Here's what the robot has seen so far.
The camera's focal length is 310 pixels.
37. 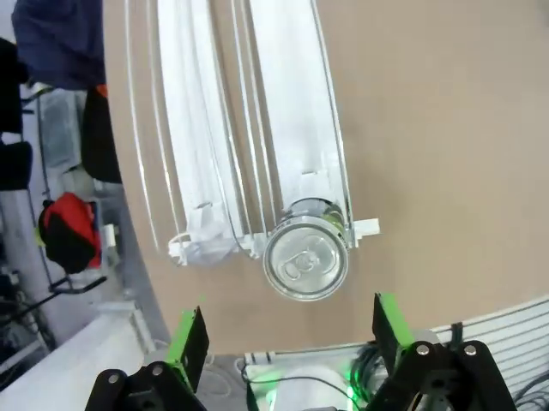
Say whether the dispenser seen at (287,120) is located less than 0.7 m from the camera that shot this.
Yep

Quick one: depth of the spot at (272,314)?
0.37 m

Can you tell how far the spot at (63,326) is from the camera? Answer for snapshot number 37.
1.70 m

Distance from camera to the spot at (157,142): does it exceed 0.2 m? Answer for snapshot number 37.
Yep

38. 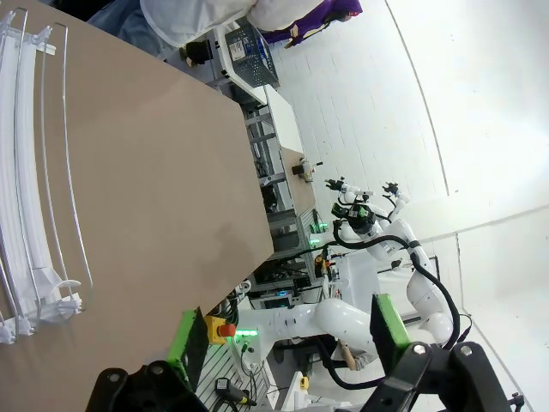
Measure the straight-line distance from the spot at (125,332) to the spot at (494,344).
4.06 m

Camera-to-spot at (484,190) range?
3.91 m

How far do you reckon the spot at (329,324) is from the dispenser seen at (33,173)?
0.83 m

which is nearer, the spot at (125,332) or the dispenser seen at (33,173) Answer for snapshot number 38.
The dispenser seen at (33,173)

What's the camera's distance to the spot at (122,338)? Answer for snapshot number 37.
1.40 m

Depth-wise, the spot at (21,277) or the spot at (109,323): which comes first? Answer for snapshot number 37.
The spot at (109,323)

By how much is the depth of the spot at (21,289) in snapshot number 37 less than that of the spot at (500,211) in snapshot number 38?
2.09 m

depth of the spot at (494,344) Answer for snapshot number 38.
2.97 m

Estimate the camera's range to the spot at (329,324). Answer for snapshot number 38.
0.89 m

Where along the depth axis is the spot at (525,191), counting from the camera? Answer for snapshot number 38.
3.62 m

